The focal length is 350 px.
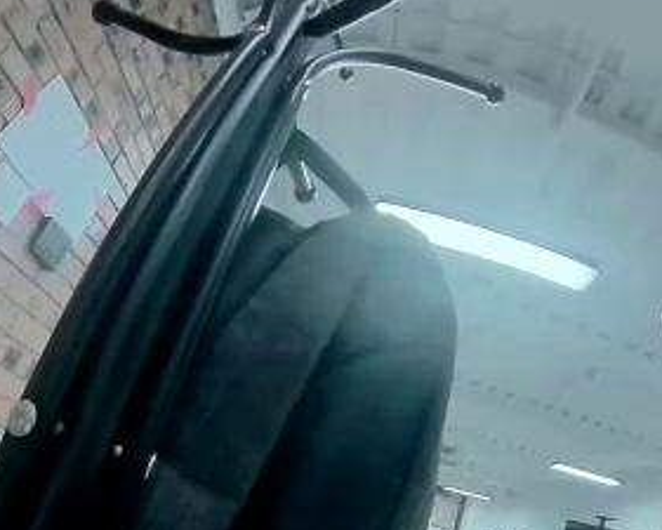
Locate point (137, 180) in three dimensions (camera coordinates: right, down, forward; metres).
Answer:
(-0.500, -0.260, 0.909)

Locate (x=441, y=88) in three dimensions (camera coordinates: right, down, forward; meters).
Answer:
(0.540, -0.843, 1.784)

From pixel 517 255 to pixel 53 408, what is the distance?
2099mm

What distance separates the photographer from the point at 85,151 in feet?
2.270

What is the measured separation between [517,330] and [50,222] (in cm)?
322.5

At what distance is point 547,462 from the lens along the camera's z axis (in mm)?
4235

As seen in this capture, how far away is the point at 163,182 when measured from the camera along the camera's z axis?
0.139 metres

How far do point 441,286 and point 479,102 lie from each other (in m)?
1.890

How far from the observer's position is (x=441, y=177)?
2.185m

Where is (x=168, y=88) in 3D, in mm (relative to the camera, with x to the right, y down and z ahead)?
(-432, -547, 996)

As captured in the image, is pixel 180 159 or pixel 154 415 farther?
pixel 180 159

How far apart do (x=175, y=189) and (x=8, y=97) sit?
0.640 metres

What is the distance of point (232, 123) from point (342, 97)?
1.939 metres

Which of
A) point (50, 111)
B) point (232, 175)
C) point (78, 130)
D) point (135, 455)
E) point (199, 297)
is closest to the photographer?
point (135, 455)

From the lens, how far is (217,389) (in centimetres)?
13.5

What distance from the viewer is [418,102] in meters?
1.883

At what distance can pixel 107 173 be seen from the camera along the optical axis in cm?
77.4

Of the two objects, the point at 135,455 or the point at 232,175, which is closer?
the point at 135,455

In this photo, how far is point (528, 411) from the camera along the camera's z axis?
3.825m

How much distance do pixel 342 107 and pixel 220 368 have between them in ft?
6.702

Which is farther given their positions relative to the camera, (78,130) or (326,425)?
(78,130)

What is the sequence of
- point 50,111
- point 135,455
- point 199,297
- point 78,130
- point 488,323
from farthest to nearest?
point 488,323 → point 78,130 → point 50,111 → point 199,297 → point 135,455

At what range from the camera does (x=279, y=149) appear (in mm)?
208
